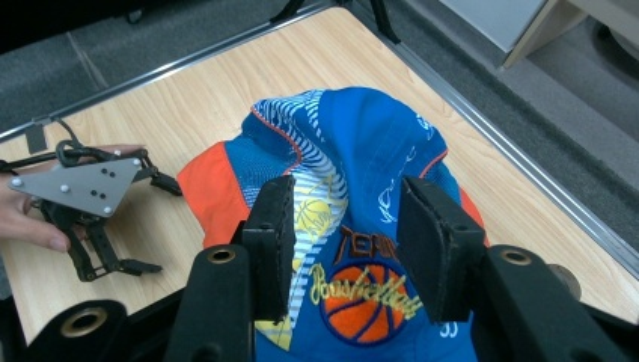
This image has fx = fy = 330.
The real-world distance between the point at (294,163) and the point at (406,26) is approximately 157.5 centimetres.
The direct distance between the point at (26,109) and the point at (421,168) works out to 153.8 centimetres.
In camera coordinates, the point at (158,165) has a depth of 43.2 centimetres.
Measured from the camera, the point at (160,142) is 44.8 centimetres away.
Relative to the camera, the point at (321,267) sits at a depth of 12.0 centimetres.
